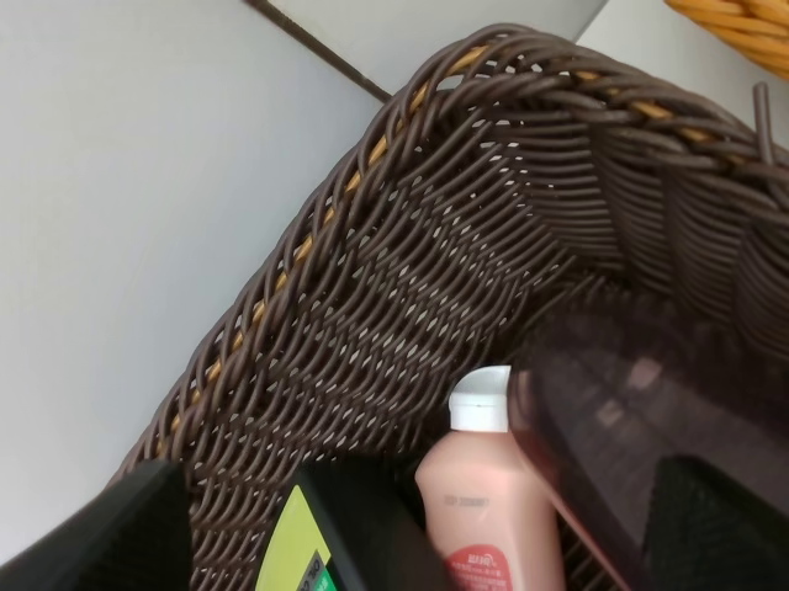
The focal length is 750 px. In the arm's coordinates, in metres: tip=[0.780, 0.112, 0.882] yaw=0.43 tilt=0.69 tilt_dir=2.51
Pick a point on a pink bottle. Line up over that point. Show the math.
Pink bottle: pixel (487, 517)
Where the gripper would land: (550, 461)
Error right in the picture ≈ -0.018 m
Error up in the picture ≈ -0.016 m
Picture right, in the arm's axes = (cos(yaw), sin(yaw)) = (cos(0.43), sin(0.43)) = (0.909, 0.417)
Picture up, in the arm's axes = (-sin(yaw), cos(yaw)) = (-0.417, 0.909)
Move = error right × picture right + error up × picture up = -0.018 × (0.909, 0.417) + (-0.016) × (-0.417, 0.909) = (-0.010, -0.022) m
Goal = tip + move = (0.780, 0.112) + (-0.010, -0.022) = (0.770, 0.090) m
Distance to move = √((-0.010)² + (-0.022)²) = 0.024 m
Lined up before the move (within 0.02 m)? 0.024 ≥ 0.02, so no
